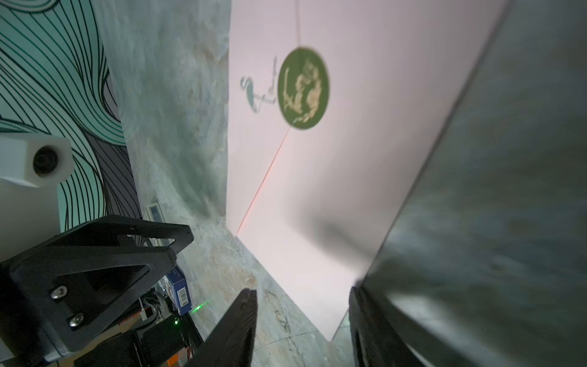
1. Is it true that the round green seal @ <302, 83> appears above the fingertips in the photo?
Yes.
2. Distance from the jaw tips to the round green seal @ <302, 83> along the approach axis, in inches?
Roughly 1.3 inches.
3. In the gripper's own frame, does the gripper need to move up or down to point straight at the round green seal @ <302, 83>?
Move up.
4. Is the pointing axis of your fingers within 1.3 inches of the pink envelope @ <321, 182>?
no
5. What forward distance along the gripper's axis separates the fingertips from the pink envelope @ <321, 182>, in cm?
Around 2.1 centimeters forward.
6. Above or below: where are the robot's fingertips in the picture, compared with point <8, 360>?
In the picture, the robot's fingertips are above point <8, 360>.
